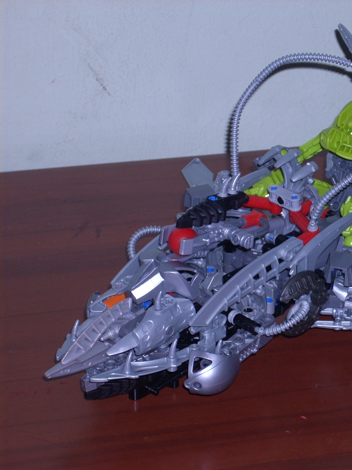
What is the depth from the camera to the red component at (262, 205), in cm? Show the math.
Edges: (245, 202), (281, 212)
Real size parallel to the image plane ≈ 2.3 cm
Size in the image = √((281 − 245)² + (212 − 202)²) = 37 px
Focal length ≈ 2040 px
Distance from the camera = focal length × real size ÷ size in the image = 2040 × 2.3 ÷ 37 = 126.8 cm
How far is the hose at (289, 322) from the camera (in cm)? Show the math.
Edges: (257, 333), (310, 297)
Real size parallel to the image plane ≈ 3.7 cm
Size in the image = √((310 − 257)² + (333 − 297)²) = 64 px
Distance from the camera = focal length × real size ÷ size in the image = 2040 × 3.7 ÷ 64 = 117.9 cm
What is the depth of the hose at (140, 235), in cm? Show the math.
Edges: (128, 257), (161, 226)
Real size parallel to the image plane ≈ 2.7 cm
Size in the image = √((161 − 128)² + (257 − 226)²) = 45 px
Distance from the camera = focal length × real size ÷ size in the image = 2040 × 2.7 ÷ 45 = 122.4 cm
